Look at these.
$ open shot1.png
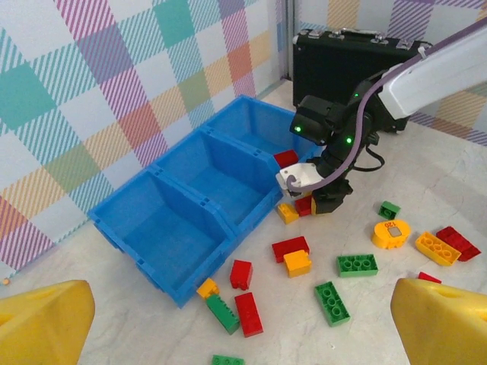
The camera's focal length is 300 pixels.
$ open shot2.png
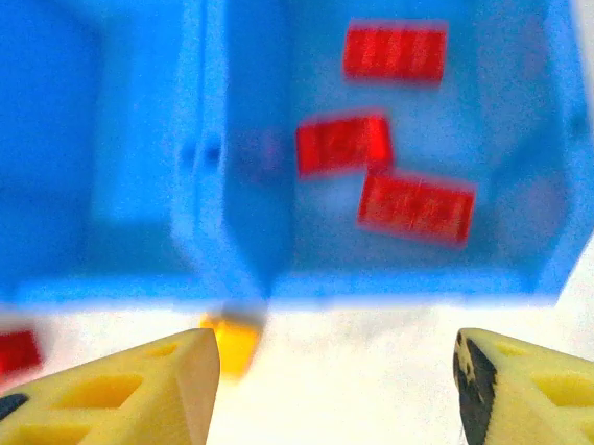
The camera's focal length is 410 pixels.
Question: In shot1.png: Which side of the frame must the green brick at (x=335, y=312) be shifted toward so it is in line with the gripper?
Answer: left

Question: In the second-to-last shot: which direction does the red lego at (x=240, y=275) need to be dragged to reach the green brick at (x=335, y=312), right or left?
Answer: right

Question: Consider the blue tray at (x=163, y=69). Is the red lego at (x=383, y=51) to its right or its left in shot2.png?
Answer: right

